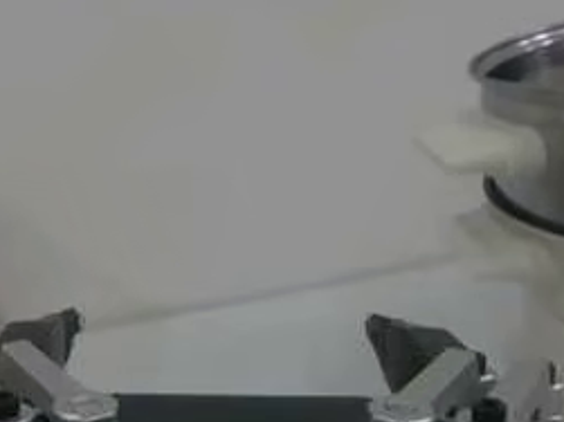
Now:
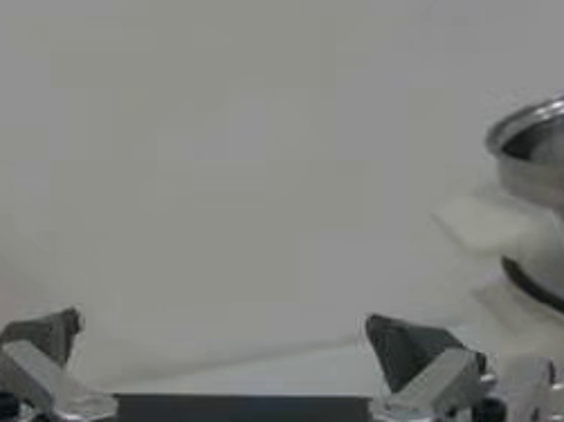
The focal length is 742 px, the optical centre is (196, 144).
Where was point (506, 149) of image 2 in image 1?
[489, 75]
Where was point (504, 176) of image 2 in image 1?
[486, 100]
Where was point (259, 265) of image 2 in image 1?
[248, 208]
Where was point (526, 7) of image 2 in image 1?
out of view
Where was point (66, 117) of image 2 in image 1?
[54, 61]
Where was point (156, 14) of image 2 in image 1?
out of view
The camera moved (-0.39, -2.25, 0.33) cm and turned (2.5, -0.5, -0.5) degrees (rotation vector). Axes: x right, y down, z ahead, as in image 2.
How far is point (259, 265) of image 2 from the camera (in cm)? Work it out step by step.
In image 1: (248, 208)
Lens distortion: small
Corrected for the turn = (248, 208) rotated by (-2.5, 0.5, 0.5) degrees = (254, 241)
Disparity in y = 241 - 265 = -24 px
Pixels from centre = 241 - 144 = 97 px
Depth = (focal length · move down - pixels from centre · move ahead) / disparity = (742 · (-2.25) - 97 · 0.33) / (-24) = (-1669.5 - 32.01) / (-24) = -1701.51 / (-24) = 70.9 cm
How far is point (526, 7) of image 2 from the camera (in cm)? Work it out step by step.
In image 1: out of view, so can't triangulate
Estimated depth ≈ 65.2 cm
